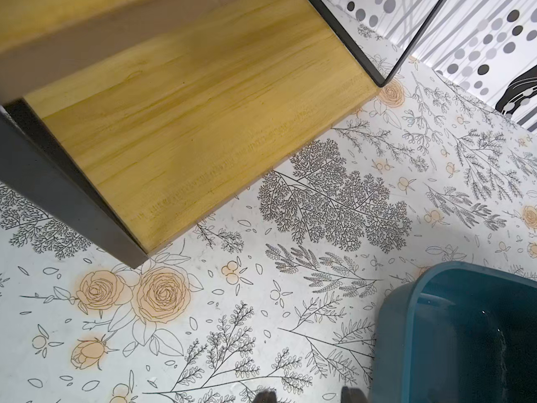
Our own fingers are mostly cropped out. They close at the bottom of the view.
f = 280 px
[request] Which way is the flower-printed table cover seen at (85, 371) from the fingertips, left or right, and how far?
Options: left: 6 inches | right: 6 inches
[reply] left: 6 inches
[request] How far back from the lens is the flower-printed table cover?
Options: 7 inches | 4 inches
[reply] 7 inches
